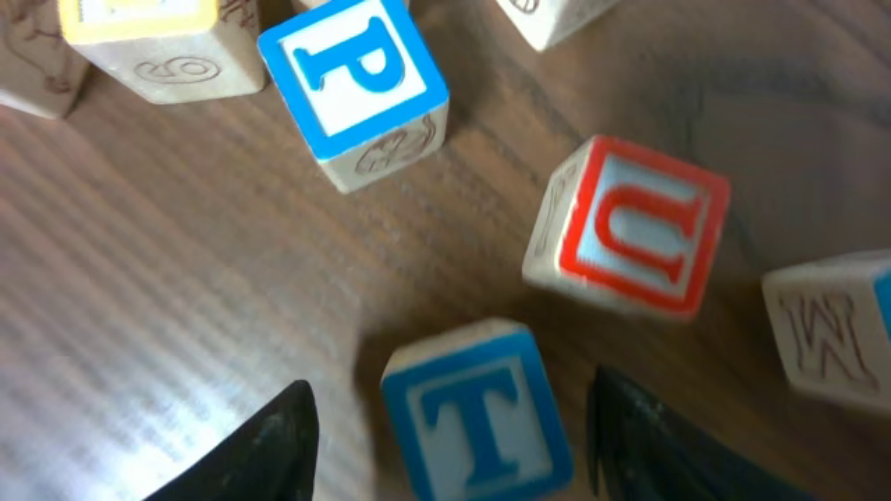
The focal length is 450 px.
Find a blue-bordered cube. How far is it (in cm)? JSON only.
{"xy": [468, 397], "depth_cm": 8.4}
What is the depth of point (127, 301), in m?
0.114
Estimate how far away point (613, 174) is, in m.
0.090
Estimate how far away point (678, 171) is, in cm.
9.1
